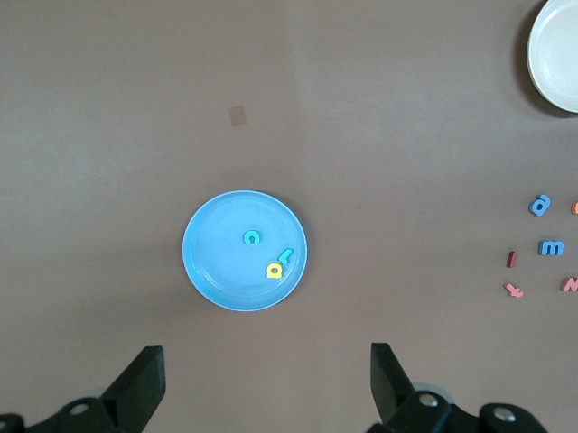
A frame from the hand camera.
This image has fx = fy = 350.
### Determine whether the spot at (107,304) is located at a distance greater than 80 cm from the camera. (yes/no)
no

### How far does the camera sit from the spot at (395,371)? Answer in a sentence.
The spot at (395,371) lies at roughly 12.3 cm from the camera.

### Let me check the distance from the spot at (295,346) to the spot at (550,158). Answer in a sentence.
Measured point to point, the spot at (295,346) and the spot at (550,158) are 53.0 cm apart.

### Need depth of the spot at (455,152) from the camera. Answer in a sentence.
In this image, the depth of the spot at (455,152) is roughly 56.6 cm.

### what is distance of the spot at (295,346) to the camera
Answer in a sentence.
The spot at (295,346) lies at roughly 60.6 cm from the camera.

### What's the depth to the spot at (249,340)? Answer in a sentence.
The photo places the spot at (249,340) at a depth of 60.2 cm.

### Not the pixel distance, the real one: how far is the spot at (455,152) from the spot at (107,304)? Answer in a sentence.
The real-world distance between the spot at (455,152) and the spot at (107,304) is approximately 63.1 cm.

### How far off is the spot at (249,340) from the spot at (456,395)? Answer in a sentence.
Taking depth into account, the spot at (456,395) and the spot at (249,340) are 38.8 cm apart.

